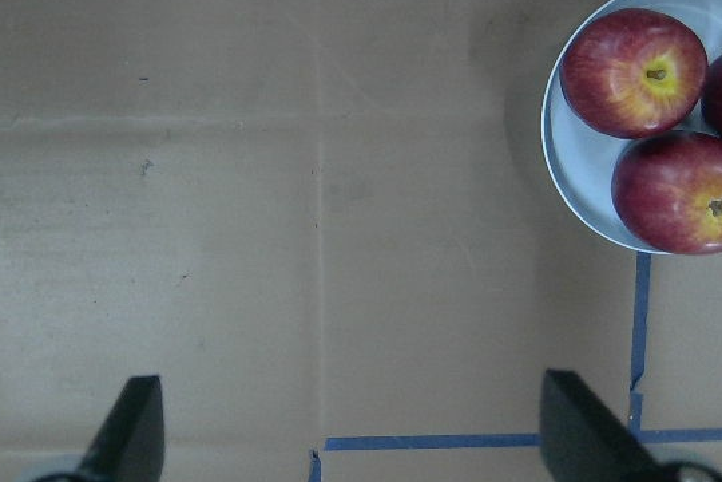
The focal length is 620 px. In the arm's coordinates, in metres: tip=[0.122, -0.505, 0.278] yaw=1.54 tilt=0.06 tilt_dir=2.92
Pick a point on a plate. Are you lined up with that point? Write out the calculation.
Plate: at (580, 153)
Where the gripper would land: (318, 228)
Error right in the image ~ 0.179 m
Error up in the image ~ 0.051 m
Image right, in the arm's axes = (cos(yaw), sin(yaw)) = (cos(1.54), sin(1.54)) = (0.031, 1.000)
Image up, in the arm's axes = (-sin(yaw), cos(yaw)) = (-1.000, 0.031)
Move = error right * image right + error up * image up = 0.179 * (0.031, 1.000) + 0.051 * (-1.000, 0.031) = (-0.045, 0.181) m
New position = tip + move = (0.122, -0.505) + (-0.045, 0.181) = (0.077, -0.324) m
Length of the move = sqrt((-0.045)**2 + 0.181**2) = 0.187 m
Lined up (within 0.02 m)? 0.187 >= 0.02, so no
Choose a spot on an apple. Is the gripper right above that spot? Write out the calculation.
Apple: at (634, 68)
Where the gripper would land: (318, 228)
Error right in the image ~ 0.181 m
Error up in the image ~ 0.101 m
Image right, in the arm's axes = (cos(yaw), sin(yaw)) = (cos(1.54), sin(1.54)) = (0.031, 1.000)
Image up, in the arm's axes = (-sin(yaw), cos(yaw)) = (-1.000, 0.031)
Move = error right * image right + error up * image up = 0.181 * (0.031, 1.000) + 0.101 * (-1.000, 0.031) = (-0.095, 0.184) m
New position = tip + move = (0.122, -0.505) + (-0.095, 0.184) = (0.027, -0.321) m
Length of the move = sqrt((-0.095)**2 + 0.184**2) = 0.207 m
Lined up (within 0.02 m)? 0.207 >= 0.02, so no
